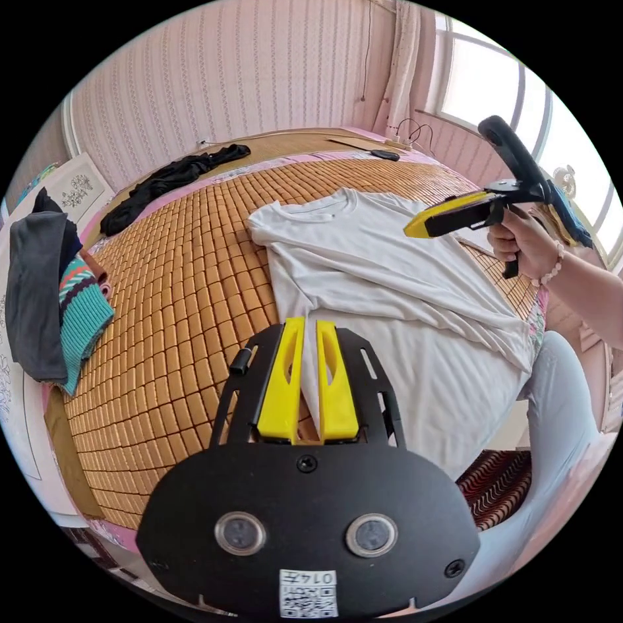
the point at column 231, row 221 distance to camera: 0.360 m.
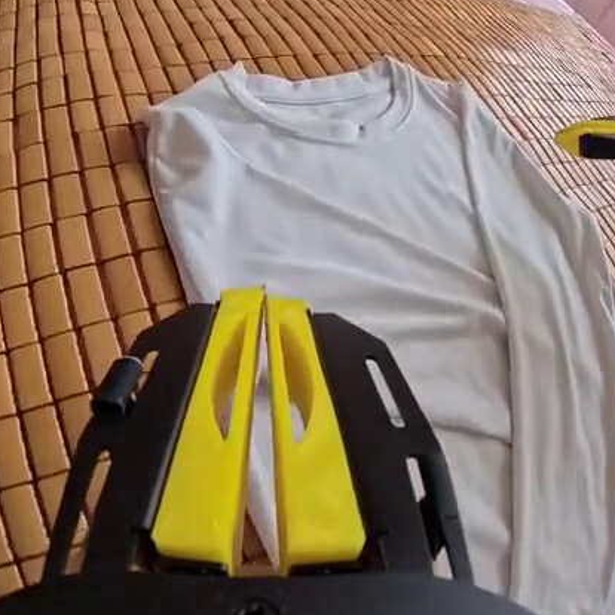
the point at column 594, row 571 distance to camera: 0.253 m.
